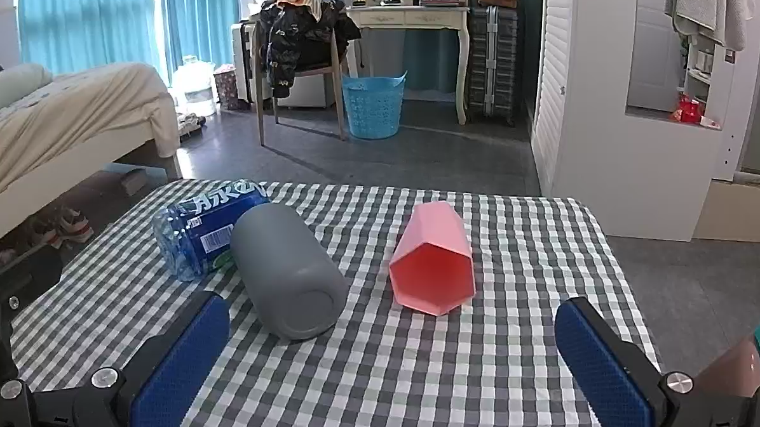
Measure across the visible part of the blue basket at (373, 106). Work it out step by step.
Actual size ~ 30.1 cm
Edge pixels: (345, 108), (401, 107)
Size in the image = sqrt((401 - 345)**2 + (108 - 107)**2) = 56 px
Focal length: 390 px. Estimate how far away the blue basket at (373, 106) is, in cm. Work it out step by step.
Depth = focal length * actual size / size in the image = 390 * 30.1 / 56 = 209.6 cm
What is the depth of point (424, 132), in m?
2.203
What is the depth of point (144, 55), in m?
2.970
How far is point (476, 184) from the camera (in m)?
1.646
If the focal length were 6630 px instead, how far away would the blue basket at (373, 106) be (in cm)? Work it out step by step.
Depth = focal length * actual size / size in the image = 6630 * 30.1 / 56 = 3563.6 cm
